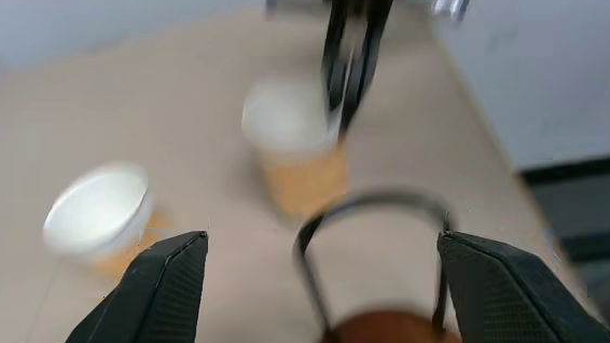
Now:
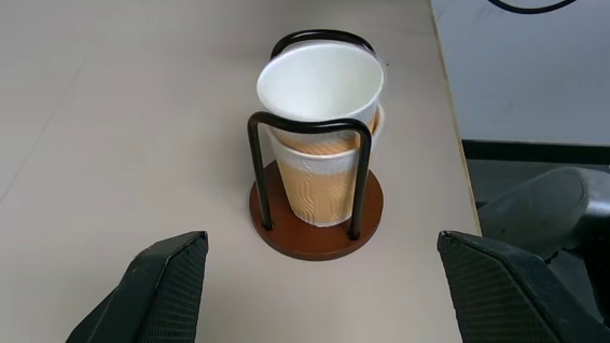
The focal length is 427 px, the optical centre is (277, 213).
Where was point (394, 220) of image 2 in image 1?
out of view
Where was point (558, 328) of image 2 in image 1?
on the gripper
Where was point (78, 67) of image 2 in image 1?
hidden
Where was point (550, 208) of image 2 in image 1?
out of view
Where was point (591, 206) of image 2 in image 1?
out of view
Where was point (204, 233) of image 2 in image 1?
on the gripper
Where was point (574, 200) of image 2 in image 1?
out of view
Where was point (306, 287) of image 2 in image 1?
out of view
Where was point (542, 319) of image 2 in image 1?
on the gripper
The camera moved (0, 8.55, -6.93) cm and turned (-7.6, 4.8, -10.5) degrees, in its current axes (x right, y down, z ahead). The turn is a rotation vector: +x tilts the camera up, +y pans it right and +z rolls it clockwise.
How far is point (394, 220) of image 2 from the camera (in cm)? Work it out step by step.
In image 1: out of view, so can't triangulate
Estimated depth ≈ 32.7 cm
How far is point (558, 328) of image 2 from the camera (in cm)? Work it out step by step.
In image 1: it moves with the camera, so can't triangulate
Estimated depth ≈ 6.1 cm
